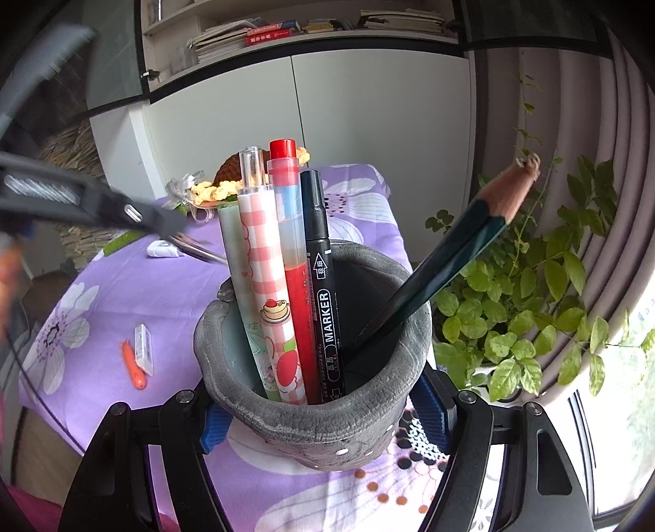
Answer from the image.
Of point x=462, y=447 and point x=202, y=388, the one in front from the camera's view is point x=462, y=447.
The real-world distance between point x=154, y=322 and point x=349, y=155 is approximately 0.68 meters.
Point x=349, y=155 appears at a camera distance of 0.69 meters.
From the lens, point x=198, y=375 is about 0.17 meters away.
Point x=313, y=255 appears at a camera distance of 0.08 meters.
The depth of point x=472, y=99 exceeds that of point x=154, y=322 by 0.31 meters.
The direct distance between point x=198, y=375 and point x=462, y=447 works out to 0.18 meters.
